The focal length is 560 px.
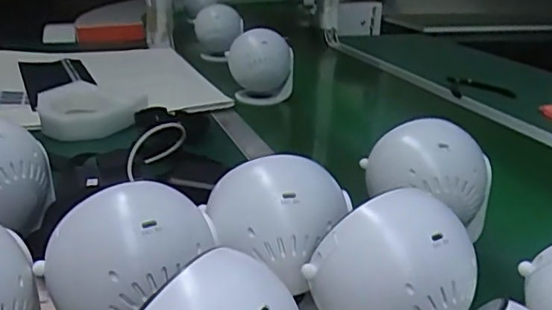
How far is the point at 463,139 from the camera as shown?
0.492m

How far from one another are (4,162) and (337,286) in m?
0.284

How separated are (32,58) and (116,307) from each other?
111.3cm

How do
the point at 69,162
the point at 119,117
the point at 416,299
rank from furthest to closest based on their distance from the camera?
the point at 119,117 > the point at 69,162 > the point at 416,299

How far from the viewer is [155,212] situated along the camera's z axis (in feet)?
1.131

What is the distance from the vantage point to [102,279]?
0.329 meters

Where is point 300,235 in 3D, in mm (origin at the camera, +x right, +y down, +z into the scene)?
(16, 55, 381)

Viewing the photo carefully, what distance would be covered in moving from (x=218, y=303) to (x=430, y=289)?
133 mm

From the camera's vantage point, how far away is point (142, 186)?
1.205ft

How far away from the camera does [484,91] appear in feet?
3.429

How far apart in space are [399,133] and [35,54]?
1031 mm

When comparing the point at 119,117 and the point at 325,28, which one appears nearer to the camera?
the point at 119,117

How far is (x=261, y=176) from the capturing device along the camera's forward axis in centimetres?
39.6

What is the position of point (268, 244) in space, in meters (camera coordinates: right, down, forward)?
(-0.005, 0.061, 0.382)

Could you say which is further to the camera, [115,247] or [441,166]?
[441,166]

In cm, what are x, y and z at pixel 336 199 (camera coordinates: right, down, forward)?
(4.2, 3.1, 39.4)

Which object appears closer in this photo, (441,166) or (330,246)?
(330,246)

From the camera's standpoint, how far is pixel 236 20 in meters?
1.322

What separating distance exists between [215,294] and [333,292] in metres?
0.119

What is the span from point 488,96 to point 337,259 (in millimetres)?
785

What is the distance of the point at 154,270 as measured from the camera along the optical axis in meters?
0.329

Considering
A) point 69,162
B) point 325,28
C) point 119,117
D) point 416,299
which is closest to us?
point 416,299

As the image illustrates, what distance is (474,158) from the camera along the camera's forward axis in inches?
19.49
